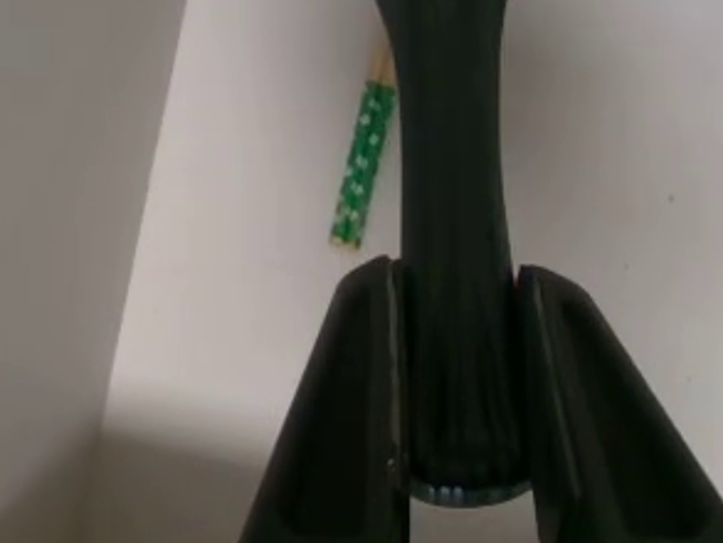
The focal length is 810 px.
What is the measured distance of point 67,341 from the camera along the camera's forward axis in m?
0.336

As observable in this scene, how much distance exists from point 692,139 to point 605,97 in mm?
43

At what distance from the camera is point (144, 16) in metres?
0.350

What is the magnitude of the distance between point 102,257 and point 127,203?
0.029 m

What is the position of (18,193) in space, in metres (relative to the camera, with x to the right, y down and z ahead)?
(-0.119, -0.027, 0.288)

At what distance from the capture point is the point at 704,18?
35.8cm

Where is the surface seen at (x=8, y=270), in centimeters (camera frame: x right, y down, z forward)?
(-12.3, 0.0, 28.9)

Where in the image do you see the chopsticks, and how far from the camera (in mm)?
[363,136], 371 mm

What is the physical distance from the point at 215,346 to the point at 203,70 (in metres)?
0.129

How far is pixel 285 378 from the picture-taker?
372mm

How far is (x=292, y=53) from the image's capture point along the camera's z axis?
0.385 m

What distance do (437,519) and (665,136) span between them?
0.652 ft

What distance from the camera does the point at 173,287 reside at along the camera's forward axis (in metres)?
0.379

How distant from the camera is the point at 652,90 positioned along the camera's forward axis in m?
0.362

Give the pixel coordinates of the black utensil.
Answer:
(435,92)

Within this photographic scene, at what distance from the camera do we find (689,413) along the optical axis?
34.3cm
